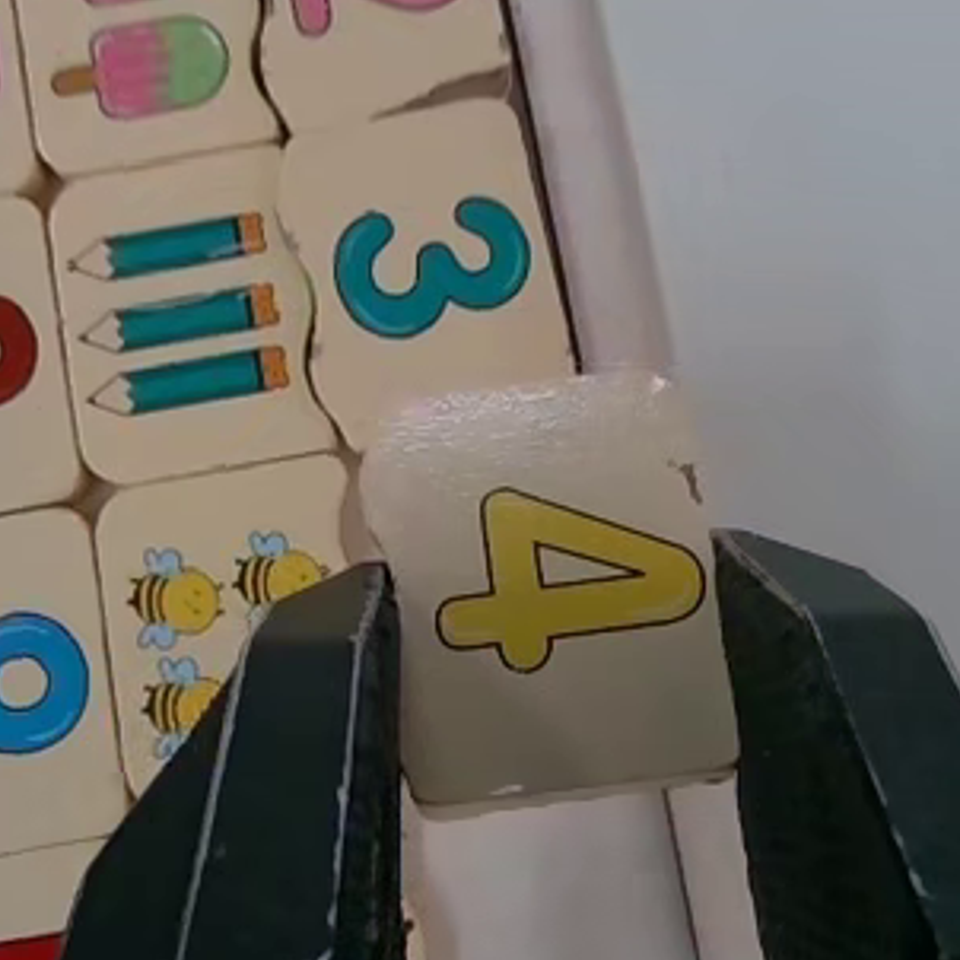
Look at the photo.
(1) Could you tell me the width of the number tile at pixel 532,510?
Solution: 0.9 in.
